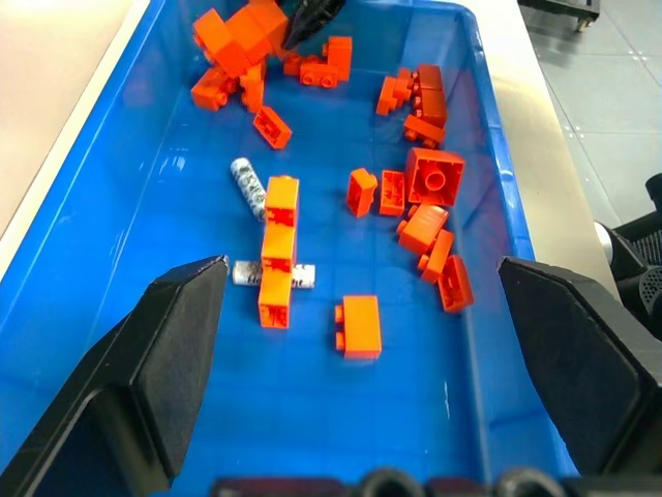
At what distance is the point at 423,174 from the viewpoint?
251 millimetres

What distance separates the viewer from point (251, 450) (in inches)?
7.37

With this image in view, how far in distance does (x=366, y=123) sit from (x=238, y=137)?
0.094 meters

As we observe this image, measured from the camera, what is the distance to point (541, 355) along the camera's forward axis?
0.271ft

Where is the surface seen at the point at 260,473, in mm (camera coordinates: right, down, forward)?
(-31, 101, 183)

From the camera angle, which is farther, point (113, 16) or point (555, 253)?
point (113, 16)

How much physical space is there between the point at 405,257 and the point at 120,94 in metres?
0.187

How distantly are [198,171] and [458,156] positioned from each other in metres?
0.167

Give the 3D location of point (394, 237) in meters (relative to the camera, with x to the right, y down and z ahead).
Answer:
(0.040, -0.007, 0.254)

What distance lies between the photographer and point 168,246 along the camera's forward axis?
0.783 feet

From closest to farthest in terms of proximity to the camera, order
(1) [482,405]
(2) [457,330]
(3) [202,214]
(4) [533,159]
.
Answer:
(1) [482,405], (2) [457,330], (3) [202,214], (4) [533,159]

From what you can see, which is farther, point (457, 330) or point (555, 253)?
point (555, 253)

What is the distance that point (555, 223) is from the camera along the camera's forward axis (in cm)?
27.6

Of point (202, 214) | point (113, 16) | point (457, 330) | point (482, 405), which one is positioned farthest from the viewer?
point (113, 16)

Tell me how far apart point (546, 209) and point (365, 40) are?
18.7 cm

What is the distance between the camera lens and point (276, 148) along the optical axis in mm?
281

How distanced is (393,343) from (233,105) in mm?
208

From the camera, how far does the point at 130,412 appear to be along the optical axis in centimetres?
6.1

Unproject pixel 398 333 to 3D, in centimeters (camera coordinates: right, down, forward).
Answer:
(3.7, 4.6, 22.2)

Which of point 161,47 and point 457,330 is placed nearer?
point 457,330

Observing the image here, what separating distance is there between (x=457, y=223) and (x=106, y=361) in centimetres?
22.5

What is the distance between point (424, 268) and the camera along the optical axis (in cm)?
23.6

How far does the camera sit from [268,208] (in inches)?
7.65
